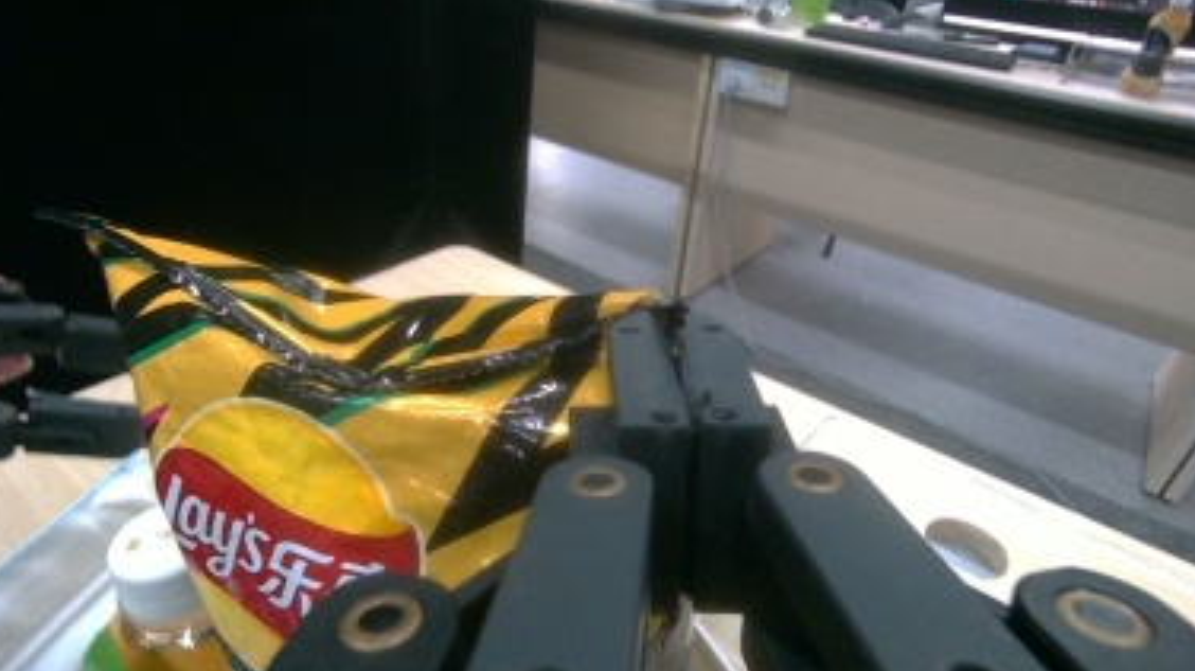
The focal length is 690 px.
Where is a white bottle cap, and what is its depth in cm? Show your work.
Location: (147, 570)
Edge pixels: (128, 524), (167, 621)
Size in pixels = sqrt((167 - 128)**2 + (621 - 524)**2) = 105 px
Actual size ~ 3.0 cm
Distance from the camera = focal length * actual size / size in pixels = 690 * 3.0 / 105 = 19.7 cm
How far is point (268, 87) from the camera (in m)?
1.28
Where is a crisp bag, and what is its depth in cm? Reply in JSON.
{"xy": [341, 443], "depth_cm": 12.4}
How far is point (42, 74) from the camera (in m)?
1.01
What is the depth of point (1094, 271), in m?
1.31
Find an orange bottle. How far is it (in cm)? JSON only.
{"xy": [154, 663], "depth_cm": 19.1}
